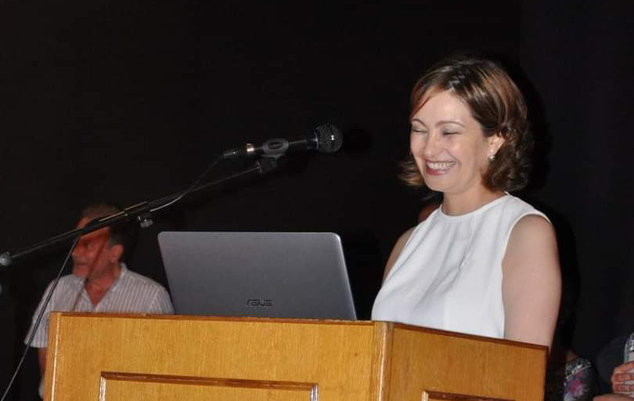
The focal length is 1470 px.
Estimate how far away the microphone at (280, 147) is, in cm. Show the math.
Opposite edges: (222, 152), (343, 139)
Real size parallel to the image plane: about 26.7 cm
Size in the image = sqrt((343 - 222)^2 + (152 - 139)^2) = 122 px
Distance = focal length * real size / size in the image = 1470 * 26.7 / 122 = 321.7 cm
